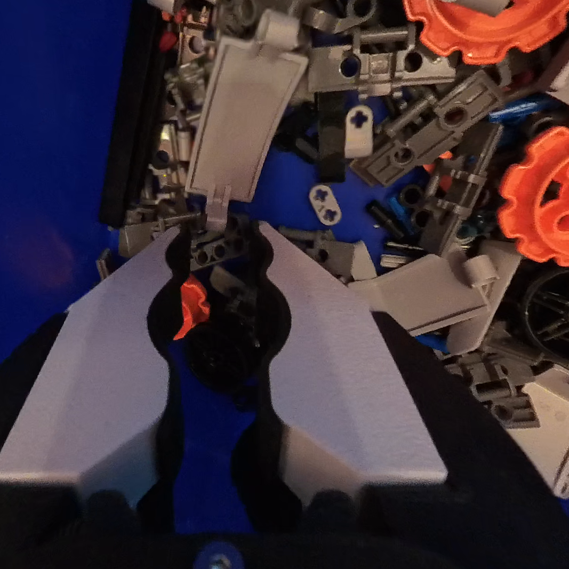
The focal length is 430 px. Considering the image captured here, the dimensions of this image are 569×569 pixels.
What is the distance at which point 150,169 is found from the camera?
142 millimetres

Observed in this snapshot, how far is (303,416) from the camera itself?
0.073m

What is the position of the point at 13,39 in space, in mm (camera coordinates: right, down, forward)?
(-54, -48, 76)

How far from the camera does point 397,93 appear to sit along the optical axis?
0.125m

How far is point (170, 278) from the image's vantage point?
0.101 metres

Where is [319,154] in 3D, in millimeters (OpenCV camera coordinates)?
(9, -40, 133)

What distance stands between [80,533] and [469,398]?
6.6 cm

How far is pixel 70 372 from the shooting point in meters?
0.075

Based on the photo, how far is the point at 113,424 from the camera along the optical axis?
67 mm

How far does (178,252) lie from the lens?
116 mm

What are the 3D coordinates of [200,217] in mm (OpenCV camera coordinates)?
(-31, -24, 148)

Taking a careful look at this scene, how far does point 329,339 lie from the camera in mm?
90

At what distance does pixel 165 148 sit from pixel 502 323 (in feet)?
0.424

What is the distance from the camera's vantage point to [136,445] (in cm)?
6.5
